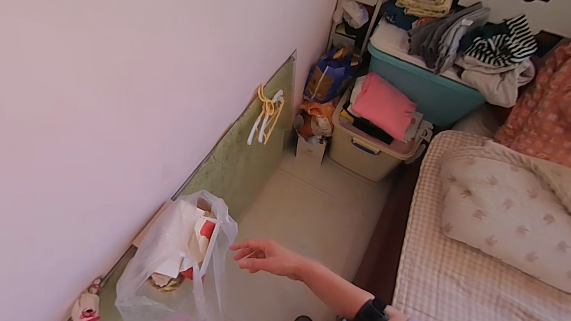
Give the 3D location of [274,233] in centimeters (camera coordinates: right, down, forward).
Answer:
(-6.3, 42.5, 150.2)

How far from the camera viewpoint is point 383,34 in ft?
3.61

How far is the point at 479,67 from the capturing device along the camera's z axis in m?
0.92

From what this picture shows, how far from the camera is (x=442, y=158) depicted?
1.02 meters

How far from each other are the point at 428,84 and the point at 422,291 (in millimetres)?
817

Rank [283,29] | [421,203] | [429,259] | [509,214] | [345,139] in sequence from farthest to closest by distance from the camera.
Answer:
[345,139] → [283,29] → [421,203] → [429,259] → [509,214]

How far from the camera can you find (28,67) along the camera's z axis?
47.0 cm

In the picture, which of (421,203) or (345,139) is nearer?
(421,203)

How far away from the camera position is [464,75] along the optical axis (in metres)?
0.97

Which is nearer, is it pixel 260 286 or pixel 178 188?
pixel 178 188

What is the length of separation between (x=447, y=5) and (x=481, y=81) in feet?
1.01

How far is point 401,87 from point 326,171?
65.3 centimetres

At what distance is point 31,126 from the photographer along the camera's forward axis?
1.683 feet

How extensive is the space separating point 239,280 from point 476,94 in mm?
1349

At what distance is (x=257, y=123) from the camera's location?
895 mm

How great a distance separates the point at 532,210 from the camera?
811mm

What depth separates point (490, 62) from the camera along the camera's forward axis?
88.6cm

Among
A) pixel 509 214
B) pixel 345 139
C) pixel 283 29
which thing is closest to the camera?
pixel 509 214

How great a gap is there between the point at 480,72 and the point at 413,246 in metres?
0.66

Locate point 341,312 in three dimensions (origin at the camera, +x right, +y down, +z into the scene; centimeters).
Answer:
(9.3, 25.6, 43.5)

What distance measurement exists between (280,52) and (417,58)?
0.61 metres

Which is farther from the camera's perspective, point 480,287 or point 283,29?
point 283,29

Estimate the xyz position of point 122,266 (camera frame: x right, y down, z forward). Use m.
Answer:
(-0.404, 0.263, 0.630)
